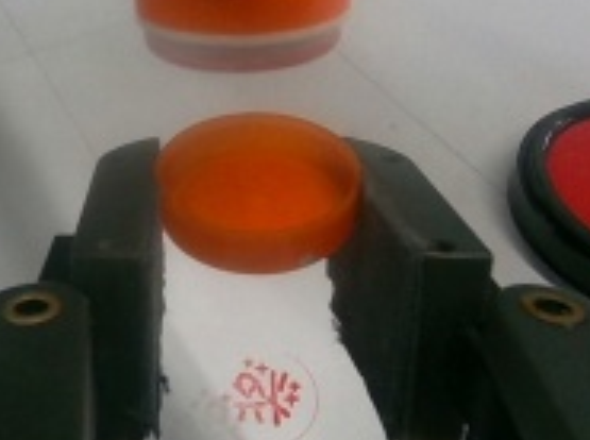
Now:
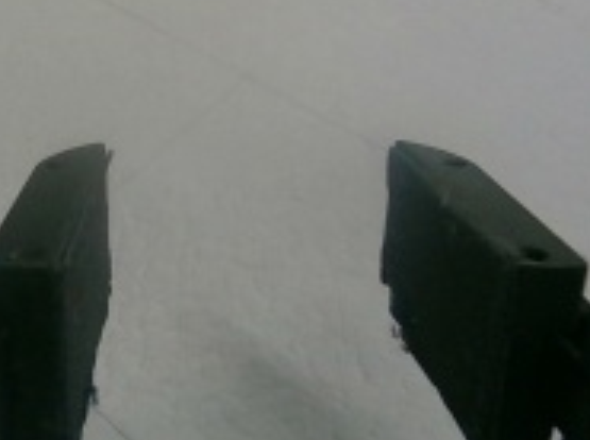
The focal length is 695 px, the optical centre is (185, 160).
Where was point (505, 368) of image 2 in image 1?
on the gripper
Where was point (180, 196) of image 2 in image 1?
out of view
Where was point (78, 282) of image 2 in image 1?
on the gripper
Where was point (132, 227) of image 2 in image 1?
out of view
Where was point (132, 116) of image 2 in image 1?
out of view
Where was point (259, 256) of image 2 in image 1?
out of view
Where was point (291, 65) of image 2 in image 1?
out of view
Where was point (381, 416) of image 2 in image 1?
out of view
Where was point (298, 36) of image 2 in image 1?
out of view
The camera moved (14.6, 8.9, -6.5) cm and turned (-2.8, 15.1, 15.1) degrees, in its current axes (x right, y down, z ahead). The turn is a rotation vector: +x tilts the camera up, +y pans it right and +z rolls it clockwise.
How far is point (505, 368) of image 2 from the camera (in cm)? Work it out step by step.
Same point in image 1: it moves with the camera, so can't triangulate
Depth ≈ 7.2 cm
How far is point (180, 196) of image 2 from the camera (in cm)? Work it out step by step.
Same point in image 1: out of view, so can't triangulate
Depth ≈ 16.6 cm
